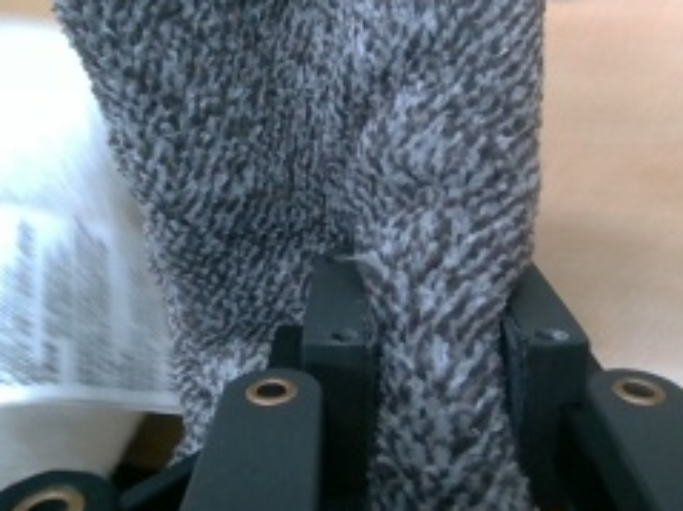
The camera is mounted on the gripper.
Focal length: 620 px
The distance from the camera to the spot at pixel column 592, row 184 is 19 cm.
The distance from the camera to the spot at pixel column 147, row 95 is 9 cm.
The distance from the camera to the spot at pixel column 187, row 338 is 11 cm.
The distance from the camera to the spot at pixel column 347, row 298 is 9 cm.
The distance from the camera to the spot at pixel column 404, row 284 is 8 cm.
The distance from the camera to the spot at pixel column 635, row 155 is 18 cm.
